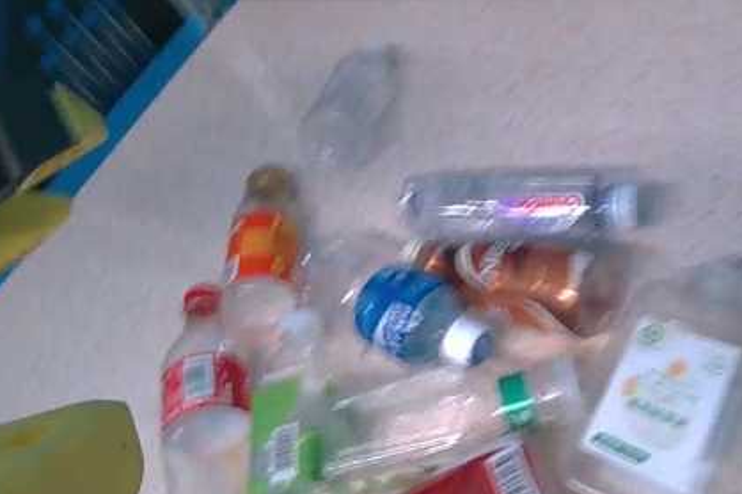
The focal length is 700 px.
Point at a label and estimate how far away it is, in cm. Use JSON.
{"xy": [201, 381], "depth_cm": 48.4}
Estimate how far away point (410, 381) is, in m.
0.453
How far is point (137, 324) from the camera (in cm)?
62.2
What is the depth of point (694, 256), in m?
0.489
